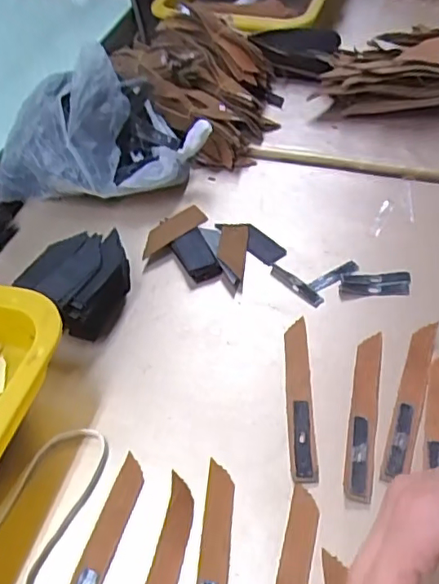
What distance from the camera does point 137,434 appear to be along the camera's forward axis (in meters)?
0.362

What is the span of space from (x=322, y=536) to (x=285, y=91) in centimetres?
46.1

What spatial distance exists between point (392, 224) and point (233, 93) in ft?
0.680

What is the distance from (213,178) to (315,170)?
96 millimetres

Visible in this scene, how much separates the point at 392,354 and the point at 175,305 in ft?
0.542

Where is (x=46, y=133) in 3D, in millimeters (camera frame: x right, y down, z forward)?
(-149, -137, 502)

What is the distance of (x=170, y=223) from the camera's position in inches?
19.00

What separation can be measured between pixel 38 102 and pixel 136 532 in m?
0.386

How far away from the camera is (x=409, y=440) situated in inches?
13.68

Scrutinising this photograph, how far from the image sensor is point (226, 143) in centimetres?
53.8

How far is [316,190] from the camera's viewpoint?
51.7 cm

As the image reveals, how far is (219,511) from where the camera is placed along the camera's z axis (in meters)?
0.327

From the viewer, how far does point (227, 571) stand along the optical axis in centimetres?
30.4

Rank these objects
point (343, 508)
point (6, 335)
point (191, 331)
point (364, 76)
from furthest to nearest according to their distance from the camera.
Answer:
point (364, 76) > point (191, 331) > point (6, 335) > point (343, 508)

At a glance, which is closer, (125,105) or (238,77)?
(125,105)

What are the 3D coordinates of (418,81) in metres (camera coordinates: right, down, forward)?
(0.190, -0.201, 0.552)

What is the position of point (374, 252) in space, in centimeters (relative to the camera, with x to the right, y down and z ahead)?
(12.5, -3.1, 45.9)

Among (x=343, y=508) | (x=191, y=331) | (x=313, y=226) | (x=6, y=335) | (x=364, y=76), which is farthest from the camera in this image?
(x=364, y=76)

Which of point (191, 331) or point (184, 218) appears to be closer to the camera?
point (191, 331)

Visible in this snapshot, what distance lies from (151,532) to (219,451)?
6.3 centimetres

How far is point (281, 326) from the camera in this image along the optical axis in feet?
1.356

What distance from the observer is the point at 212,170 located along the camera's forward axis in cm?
53.9

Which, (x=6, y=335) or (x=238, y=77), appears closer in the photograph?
(x=6, y=335)
